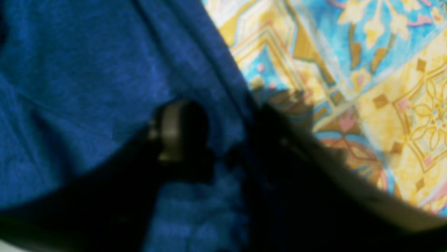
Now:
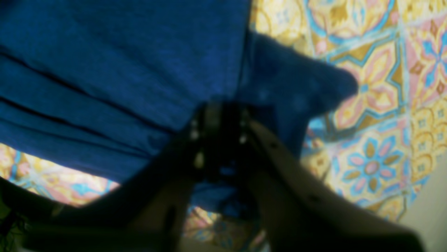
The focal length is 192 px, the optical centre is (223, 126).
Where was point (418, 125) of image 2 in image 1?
out of view
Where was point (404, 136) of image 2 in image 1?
out of view
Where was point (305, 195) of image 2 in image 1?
on the gripper
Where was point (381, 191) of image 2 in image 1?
out of view
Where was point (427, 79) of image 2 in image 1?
out of view
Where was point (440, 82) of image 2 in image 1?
out of view
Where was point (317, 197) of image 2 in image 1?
on the gripper
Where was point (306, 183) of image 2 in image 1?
on the gripper
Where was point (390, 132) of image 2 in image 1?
out of view
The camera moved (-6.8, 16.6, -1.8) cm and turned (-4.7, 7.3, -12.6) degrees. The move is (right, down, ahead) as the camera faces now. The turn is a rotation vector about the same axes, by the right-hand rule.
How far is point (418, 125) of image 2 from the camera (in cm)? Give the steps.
Same point in image 1: out of view, so can't triangulate
Depth ≈ 20.5 cm
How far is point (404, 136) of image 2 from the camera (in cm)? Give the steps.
Same point in image 1: out of view, so can't triangulate
Depth ≈ 20.6 cm
